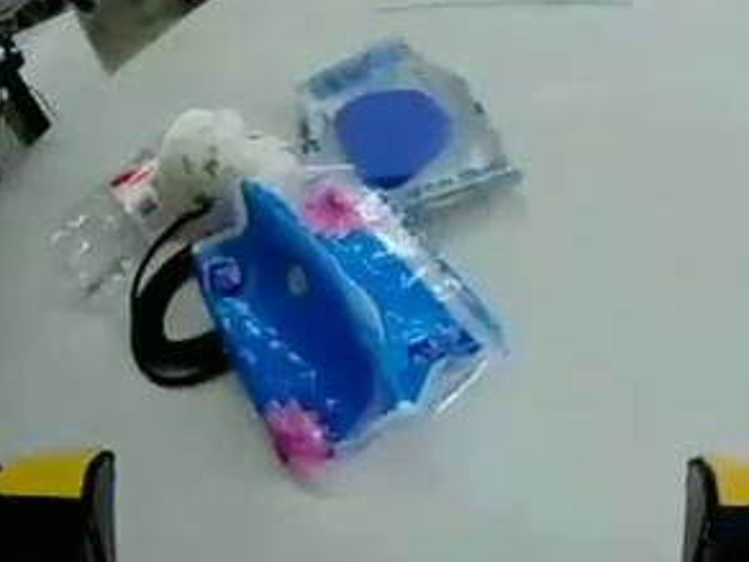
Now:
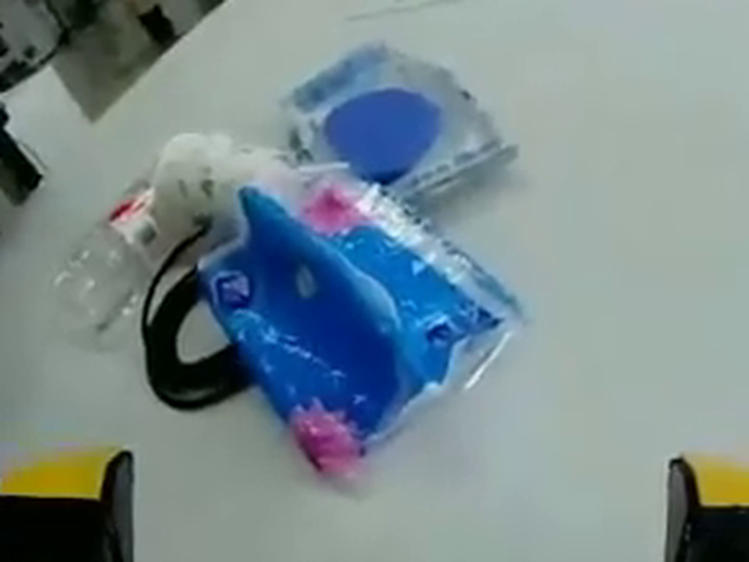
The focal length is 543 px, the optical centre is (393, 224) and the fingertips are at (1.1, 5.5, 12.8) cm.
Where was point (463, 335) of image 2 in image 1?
[443, 355]
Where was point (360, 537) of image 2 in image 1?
[330, 537]
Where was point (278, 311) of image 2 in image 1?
[266, 304]
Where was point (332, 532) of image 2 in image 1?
[303, 528]
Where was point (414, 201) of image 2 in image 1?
[413, 211]
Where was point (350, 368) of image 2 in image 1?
[329, 371]
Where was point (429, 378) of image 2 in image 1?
[403, 396]
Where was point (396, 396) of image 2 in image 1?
[370, 407]
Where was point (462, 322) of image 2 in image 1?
[444, 341]
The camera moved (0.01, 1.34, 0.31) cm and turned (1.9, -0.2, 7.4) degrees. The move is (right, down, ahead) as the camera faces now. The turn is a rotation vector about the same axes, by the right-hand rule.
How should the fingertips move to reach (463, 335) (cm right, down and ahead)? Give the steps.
Same point in image 1: (443, 355)
Lens distortion: small
Corrected for the turn = (443, 355) rotated by (-1.9, 0.2, -7.4) degrees = (463, 366)
Shift in y = 366 - 335 = 31 px
Pixels from centre = 366 - 224 = 142 px
Depth = (focal length × move down - pixels from centre × move ahead) / shift = (543 × 1.34 - 142 × 0.31) / 31 = (727.62 - 44.02) / 31 = 683.6 / 31 = 22.1 cm
Right of the camera = (x - centre x) × depth / focal length = (463 - 393) × 22.1 / 543 = 2.8 cm
Down from the camera = (y - centre y) × depth / focal length = (335 - 224) × 22.1 / 543 = 4.5 cm
From the fingertips = (right, down, depth) - fingertips = (2.8, 4.5, 22.1) - (1.1, 5.5, 12.8) = (1.7, -1.0, 9.3) cm
Between the fingers? no
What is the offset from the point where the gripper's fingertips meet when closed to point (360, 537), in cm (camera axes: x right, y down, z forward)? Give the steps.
Same point in image 1: (330, 537)
Lens distortion: too large to triangulate
Estimated depth ≈ 18.6 cm
Right of the camera ≈ -1.3 cm
Down from the camera ≈ 12.2 cm
From the fingertips = (right, down, depth) - fingertips = (-1.3, 12.2, 18.6) - (1.1, 5.5, 12.8) = (-2.4, 6.7, 5.8) cm
Between the fingers? no
